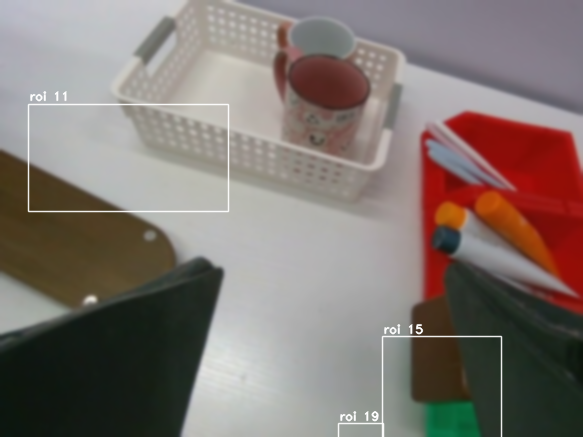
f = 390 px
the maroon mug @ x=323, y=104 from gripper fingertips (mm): 268
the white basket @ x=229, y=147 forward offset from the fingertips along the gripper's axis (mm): 253
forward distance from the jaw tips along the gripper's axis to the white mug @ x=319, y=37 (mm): 385
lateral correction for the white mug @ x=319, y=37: left
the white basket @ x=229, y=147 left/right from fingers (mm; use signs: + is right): -117
